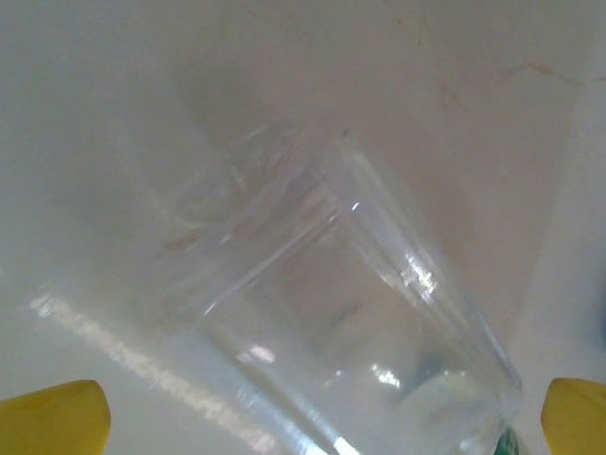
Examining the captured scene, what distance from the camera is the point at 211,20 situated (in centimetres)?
12.0

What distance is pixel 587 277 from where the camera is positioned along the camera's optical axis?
6.88 inches

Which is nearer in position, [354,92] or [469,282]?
[354,92]

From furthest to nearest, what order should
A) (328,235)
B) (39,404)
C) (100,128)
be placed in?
(328,235), (100,128), (39,404)

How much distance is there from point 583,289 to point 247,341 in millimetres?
140

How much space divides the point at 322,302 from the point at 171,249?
0.053m

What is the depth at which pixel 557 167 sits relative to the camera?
0.158 m

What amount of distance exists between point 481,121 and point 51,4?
13.0 cm

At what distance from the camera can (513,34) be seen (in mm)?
141

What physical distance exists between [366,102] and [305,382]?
0.099 m

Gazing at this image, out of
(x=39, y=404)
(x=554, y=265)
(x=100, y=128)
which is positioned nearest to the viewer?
(x=39, y=404)

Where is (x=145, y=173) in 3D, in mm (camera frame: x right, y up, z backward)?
(-45, 15, -126)

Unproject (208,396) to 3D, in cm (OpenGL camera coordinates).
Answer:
(-3.2, -5.8, -14.8)

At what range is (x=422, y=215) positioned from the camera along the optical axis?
0.491ft

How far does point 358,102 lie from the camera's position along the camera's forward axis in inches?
5.32

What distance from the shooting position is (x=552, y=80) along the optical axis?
149mm

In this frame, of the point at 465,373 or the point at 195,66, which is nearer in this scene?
the point at 195,66

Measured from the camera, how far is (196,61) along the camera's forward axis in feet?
0.400

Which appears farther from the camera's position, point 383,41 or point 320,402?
point 320,402

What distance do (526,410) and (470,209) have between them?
10.1 cm

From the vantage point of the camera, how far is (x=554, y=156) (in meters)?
0.156

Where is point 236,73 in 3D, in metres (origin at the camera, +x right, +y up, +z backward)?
(-0.019, 0.044, -0.125)

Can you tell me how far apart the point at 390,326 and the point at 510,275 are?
52mm
